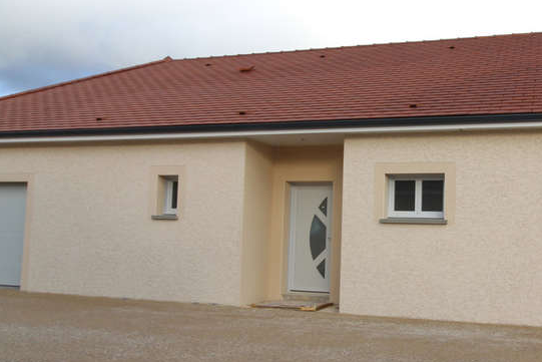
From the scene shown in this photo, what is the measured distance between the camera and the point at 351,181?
9298 mm

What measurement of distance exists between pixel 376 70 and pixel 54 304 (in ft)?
22.9

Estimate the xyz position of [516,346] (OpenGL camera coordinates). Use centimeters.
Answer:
(278, -188, -632)

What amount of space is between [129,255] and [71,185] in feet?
5.96

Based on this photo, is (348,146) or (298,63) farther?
(298,63)

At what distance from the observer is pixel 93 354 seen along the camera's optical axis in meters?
6.12

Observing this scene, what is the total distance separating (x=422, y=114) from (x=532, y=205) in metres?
2.08

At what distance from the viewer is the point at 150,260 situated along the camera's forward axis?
420 inches

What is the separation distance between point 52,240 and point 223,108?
13.0 feet

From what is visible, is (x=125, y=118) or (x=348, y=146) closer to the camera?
(x=348, y=146)

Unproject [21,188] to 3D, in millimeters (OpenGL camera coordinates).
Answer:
(-4650, -151, -12355)

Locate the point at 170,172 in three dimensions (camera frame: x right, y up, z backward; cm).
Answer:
(-166, 13, -1069)

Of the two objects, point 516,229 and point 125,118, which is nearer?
point 516,229

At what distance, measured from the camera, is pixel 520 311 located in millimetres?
7811

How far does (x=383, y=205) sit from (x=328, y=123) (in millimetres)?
1545

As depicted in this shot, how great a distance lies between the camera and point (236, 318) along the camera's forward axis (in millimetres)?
8609

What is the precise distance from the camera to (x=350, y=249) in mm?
9146

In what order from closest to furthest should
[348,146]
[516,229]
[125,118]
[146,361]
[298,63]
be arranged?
[146,361]
[516,229]
[348,146]
[125,118]
[298,63]

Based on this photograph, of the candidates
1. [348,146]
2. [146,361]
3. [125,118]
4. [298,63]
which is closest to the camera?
[146,361]

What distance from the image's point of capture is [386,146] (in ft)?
29.8

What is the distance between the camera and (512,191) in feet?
26.3

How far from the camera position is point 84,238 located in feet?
37.2

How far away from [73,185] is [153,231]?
6.32 ft
